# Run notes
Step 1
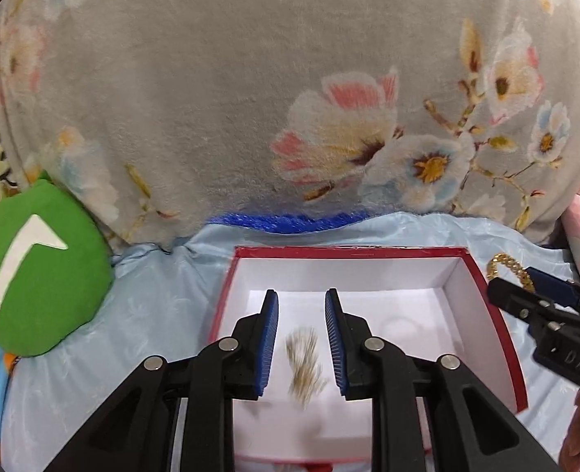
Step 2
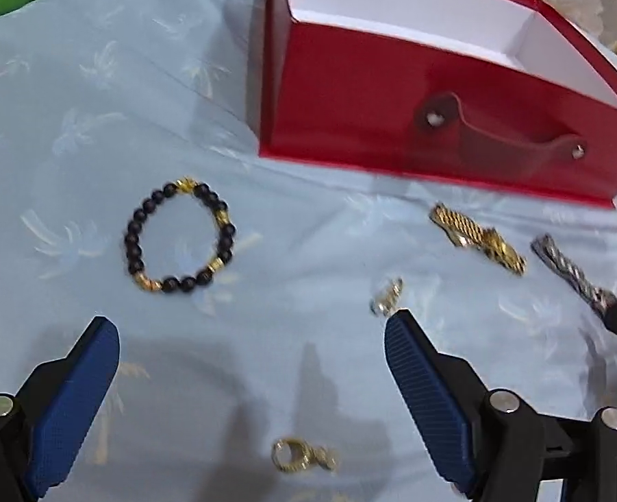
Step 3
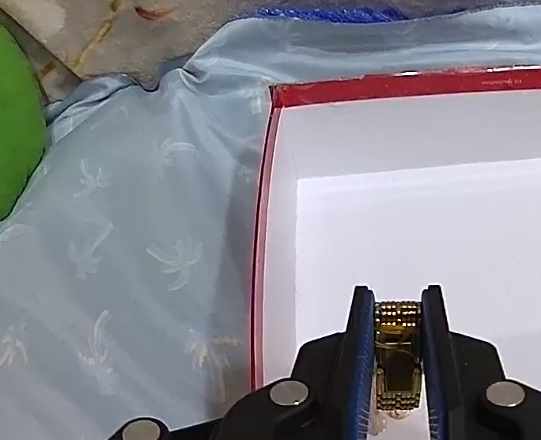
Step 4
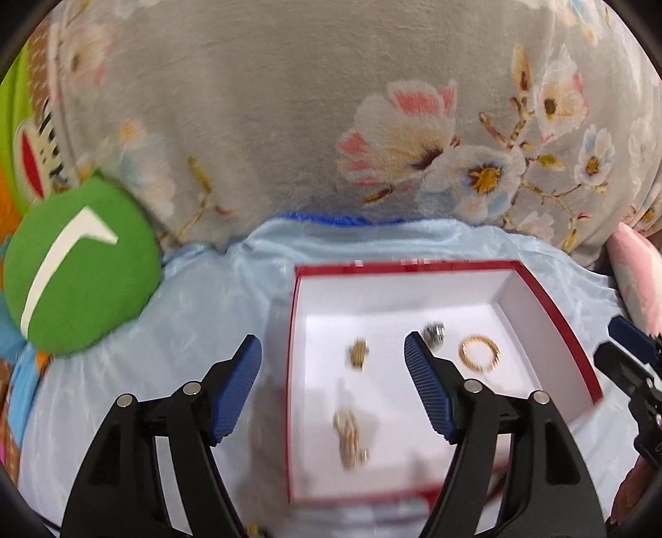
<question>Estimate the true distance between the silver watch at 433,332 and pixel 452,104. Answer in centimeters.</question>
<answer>31.5 cm</answer>
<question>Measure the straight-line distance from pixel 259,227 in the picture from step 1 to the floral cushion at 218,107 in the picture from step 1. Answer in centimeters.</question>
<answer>19.4 cm</answer>
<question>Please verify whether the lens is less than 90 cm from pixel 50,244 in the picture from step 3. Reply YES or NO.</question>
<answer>YES</answer>
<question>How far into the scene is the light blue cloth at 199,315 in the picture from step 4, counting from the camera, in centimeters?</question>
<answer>32.6 cm</answer>
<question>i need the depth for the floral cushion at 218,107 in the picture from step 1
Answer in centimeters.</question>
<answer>28.2 cm</answer>
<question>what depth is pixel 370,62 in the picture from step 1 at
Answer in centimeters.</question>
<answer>24.0 cm</answer>
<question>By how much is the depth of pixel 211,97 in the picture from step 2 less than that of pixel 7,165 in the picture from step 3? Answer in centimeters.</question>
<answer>15.3 cm</answer>
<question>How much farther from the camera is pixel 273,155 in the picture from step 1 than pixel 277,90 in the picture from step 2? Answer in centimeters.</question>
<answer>11.8 cm</answer>
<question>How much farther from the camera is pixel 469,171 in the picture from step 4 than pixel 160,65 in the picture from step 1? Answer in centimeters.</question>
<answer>13.5 cm</answer>
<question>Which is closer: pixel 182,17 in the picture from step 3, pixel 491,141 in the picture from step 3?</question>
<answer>Pixel 491,141 in the picture from step 3</answer>
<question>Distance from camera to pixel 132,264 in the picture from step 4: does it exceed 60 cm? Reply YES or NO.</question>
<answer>NO</answer>
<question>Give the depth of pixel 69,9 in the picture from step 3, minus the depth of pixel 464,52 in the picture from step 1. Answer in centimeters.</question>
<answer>22.6 cm</answer>
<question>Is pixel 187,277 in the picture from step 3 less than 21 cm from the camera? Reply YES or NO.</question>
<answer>NO</answer>
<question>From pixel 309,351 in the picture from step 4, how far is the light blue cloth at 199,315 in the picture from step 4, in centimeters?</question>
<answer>16.8 cm</answer>
